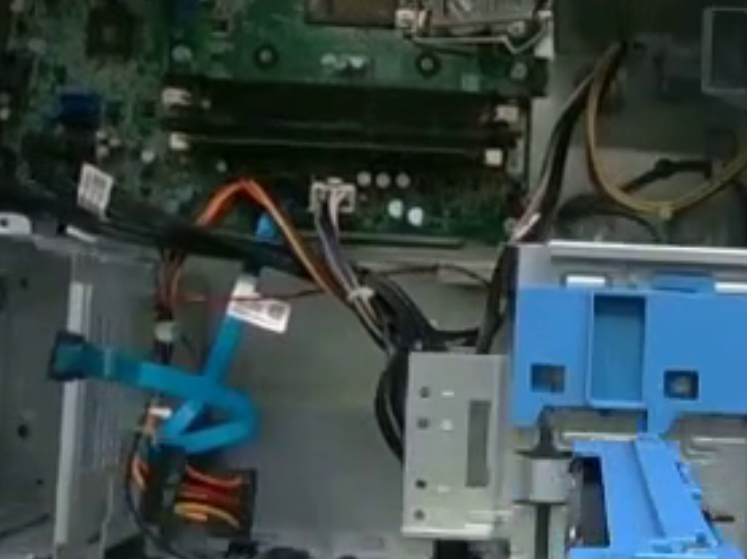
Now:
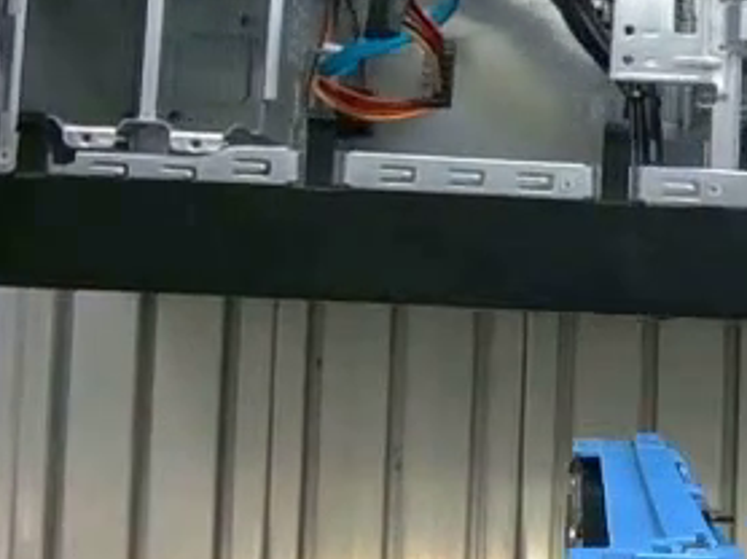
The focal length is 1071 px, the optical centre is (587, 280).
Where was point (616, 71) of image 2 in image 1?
[408, 524]
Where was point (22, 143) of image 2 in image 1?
out of view
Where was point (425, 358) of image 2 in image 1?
out of view
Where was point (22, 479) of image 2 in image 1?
out of view
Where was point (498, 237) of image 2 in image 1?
out of view
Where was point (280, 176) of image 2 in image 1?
out of view
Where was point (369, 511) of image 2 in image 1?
out of view
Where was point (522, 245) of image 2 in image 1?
out of view
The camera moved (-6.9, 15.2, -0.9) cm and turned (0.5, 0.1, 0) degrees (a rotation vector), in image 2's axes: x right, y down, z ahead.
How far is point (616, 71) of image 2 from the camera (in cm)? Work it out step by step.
Same point in image 1: (408, 524)
Lens distortion: small
Corrected for the turn = (408, 524) rotated by (-0.5, -0.1, 0) degrees = (406, 534)
Shift in y = 534 − 71 = 463 px
Pixels from centre = 534 − 280 = 254 px
Depth = (focal length × move down − pixels from centre × move ahead) / shift = (1071 × 15.2 − 254 × (-0.9)) / 463 = (16279.2 − (-228.6)) / 463 = 16507.8 / 463 = 35.7 cm
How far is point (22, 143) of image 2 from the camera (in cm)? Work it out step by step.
Same point in image 1: out of view, so can't triangulate
Depth ≈ 33.8 cm
